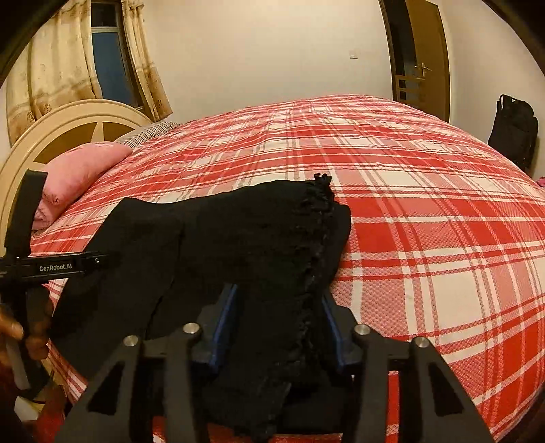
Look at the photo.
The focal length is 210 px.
farther from camera (point x=163, y=145 vs point x=141, y=262): Point x=163, y=145
farther from camera (point x=388, y=275 vs point x=412, y=307): Point x=388, y=275
farther from camera (point x=397, y=323 vs point x=284, y=139): Point x=284, y=139
point x=381, y=266 depth (from camera): 141 mm
measured distance point x=284, y=139 to point x=141, y=262: 361 mm
